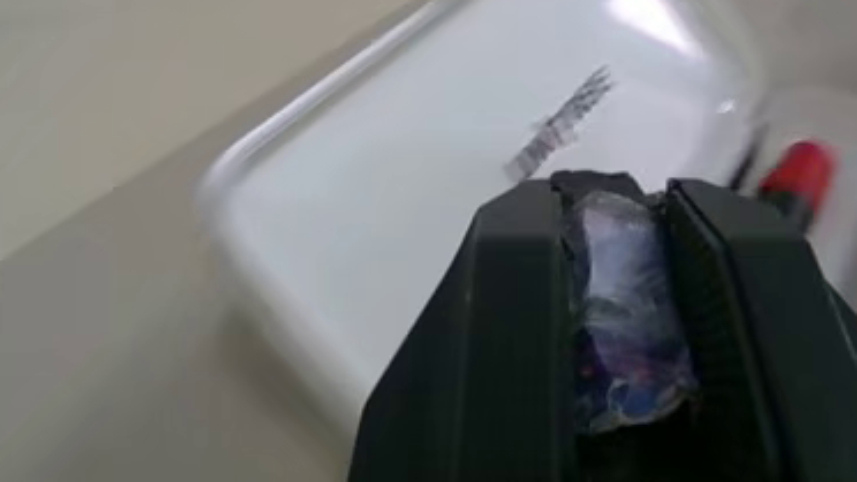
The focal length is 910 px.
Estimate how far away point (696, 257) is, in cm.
7.8
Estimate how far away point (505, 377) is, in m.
0.063
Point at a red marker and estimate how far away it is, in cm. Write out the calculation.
Position in the image: (798, 183)
Endpoints: (779, 162), (825, 197)
Size in pixels = sqrt((825 - 779)^2 + (197 - 162)^2) = 58 px
Real size: about 1.6 cm
Distance from the camera = focal length * real size / size in pixels = 910 * 1.6 / 58 = 25.1 cm
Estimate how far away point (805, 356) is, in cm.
6.5
